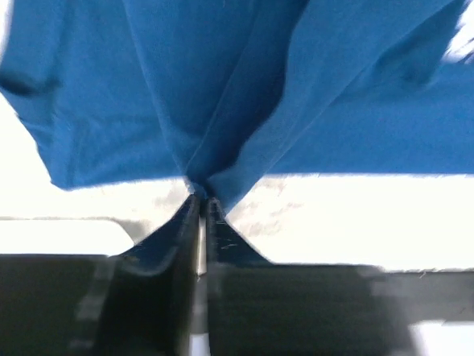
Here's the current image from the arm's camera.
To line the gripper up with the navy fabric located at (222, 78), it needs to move 0.9 cm right.
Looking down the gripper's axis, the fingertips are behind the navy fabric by 7.2 cm.
